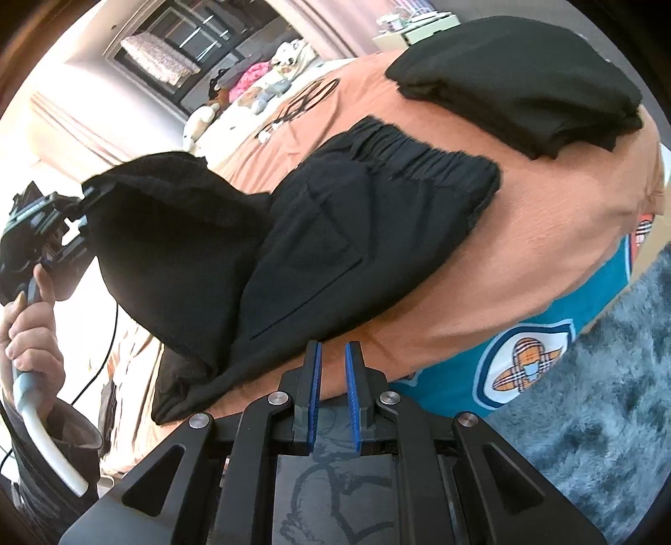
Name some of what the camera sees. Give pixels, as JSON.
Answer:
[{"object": "orange bed cover", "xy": [545, 235]}, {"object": "folded black garment", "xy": [524, 84]}, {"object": "shaggy blue-grey rug", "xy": [608, 398]}]

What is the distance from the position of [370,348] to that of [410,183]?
0.12 metres

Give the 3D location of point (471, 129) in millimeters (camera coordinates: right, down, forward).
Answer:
(143, -156, 215)

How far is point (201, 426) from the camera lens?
0.06 metres

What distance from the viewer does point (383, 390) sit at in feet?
0.27

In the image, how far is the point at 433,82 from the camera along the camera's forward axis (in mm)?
198

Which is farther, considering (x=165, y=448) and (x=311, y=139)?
(x=311, y=139)

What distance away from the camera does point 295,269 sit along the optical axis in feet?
0.62

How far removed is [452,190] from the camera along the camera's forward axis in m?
0.15

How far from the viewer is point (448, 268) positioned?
154 mm

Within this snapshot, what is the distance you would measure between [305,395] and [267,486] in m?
0.04

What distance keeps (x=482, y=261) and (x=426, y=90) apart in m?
0.22

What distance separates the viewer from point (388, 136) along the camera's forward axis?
0.23 meters

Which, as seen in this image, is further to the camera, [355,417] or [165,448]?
[355,417]

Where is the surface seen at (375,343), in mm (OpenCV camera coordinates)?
(27, 40, 166)

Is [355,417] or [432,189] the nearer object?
[355,417]

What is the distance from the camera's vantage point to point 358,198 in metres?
0.19

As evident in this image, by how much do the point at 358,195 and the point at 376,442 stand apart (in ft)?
0.56
